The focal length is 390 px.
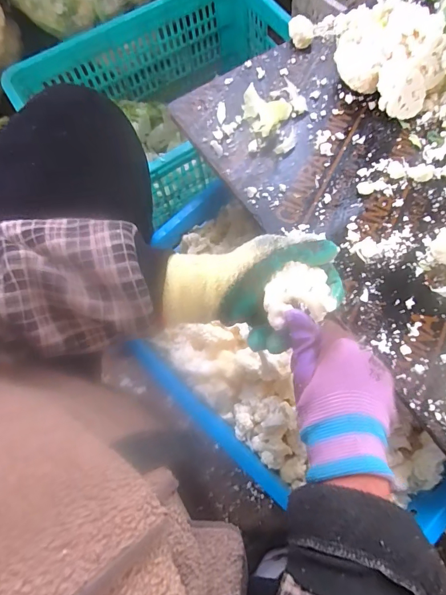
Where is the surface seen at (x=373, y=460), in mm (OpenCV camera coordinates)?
(111, 119, 283)

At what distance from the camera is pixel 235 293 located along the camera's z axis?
13.42 inches

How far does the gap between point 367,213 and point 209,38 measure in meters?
0.68

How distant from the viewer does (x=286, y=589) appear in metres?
0.27

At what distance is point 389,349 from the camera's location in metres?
0.42

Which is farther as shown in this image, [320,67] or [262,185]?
[320,67]

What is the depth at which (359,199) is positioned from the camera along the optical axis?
1.587 feet

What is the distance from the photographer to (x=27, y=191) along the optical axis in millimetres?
408

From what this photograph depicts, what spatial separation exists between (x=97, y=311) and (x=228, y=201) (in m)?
0.36

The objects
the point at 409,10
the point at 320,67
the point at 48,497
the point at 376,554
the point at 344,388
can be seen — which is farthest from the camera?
the point at 320,67

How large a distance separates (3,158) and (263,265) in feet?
0.87

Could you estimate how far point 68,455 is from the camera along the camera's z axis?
207 mm

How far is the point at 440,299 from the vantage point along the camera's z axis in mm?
436

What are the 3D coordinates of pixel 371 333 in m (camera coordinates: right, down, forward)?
(0.167, 0.040, 0.427)

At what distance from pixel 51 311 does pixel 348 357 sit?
0.24 metres

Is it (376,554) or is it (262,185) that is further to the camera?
(262,185)

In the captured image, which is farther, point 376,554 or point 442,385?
point 442,385

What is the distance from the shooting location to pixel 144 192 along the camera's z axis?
0.43 meters

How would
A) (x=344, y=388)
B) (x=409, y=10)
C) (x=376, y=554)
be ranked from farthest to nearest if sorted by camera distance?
(x=409, y=10) → (x=344, y=388) → (x=376, y=554)

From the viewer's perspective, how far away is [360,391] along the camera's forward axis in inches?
11.65

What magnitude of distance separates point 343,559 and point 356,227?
34.8 cm

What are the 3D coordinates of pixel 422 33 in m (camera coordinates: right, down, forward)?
(0.254, -0.335, 0.470)

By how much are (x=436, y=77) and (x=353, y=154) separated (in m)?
0.15
